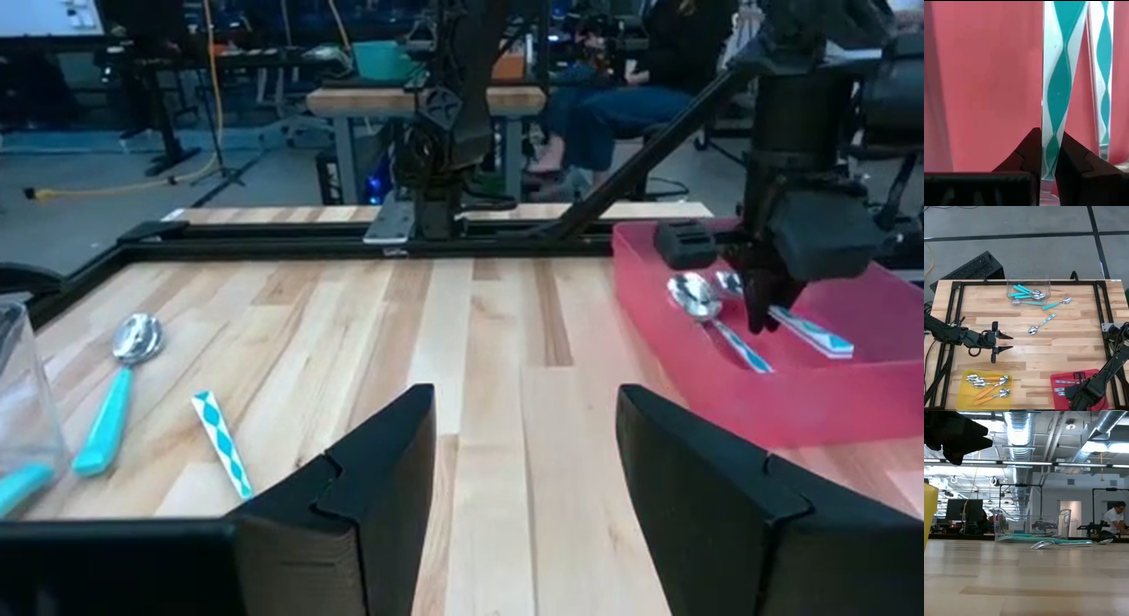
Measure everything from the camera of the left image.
**Question:** How far are the fingers' ends from the red tray at pixel (x=898, y=370) in millimetres?
**Answer:** ~331 mm

